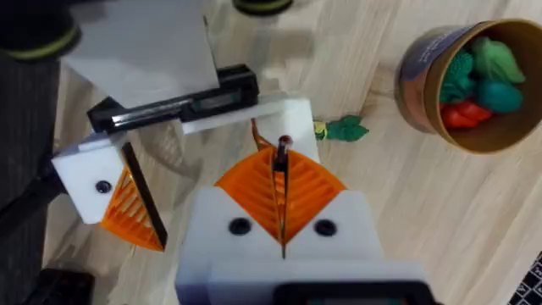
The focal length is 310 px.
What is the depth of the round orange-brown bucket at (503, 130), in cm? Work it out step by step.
Actual span ≈ 13.3 cm
Edges: (470, 26), (470, 151)
Span in the image = 151 − 26 = 125 px
Distance from the camera = focal length × actual span ÷ span in the image = 310 × 13.3 ÷ 125 = 33.0 cm
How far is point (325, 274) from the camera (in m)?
0.100
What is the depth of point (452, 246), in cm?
50.3
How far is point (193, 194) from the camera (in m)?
0.416
